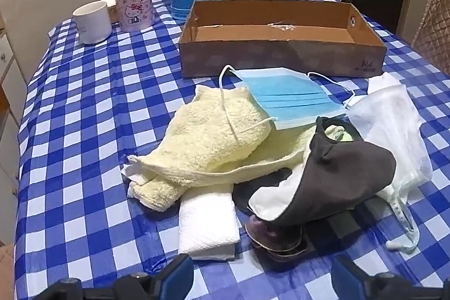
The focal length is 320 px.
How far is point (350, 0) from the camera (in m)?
2.75
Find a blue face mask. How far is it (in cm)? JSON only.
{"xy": [293, 98], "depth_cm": 39.9}
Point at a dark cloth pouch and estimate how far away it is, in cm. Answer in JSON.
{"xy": [340, 175], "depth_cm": 28.6}
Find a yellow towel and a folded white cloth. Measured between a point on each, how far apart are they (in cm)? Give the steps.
Yellow towel: at (211, 137), depth ≈ 33.5 cm
Folded white cloth: at (206, 227), depth ≈ 30.1 cm
Gap in the image plane ≈ 9.0 cm
Depth gap = 33.5 − 30.1 = 3.4 cm
Straight-line distance = √(gap in the image plane² + depth gap²) = √(9.0² + 3.4²) = 9.6 cm
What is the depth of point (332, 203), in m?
0.27
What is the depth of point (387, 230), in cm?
32.9
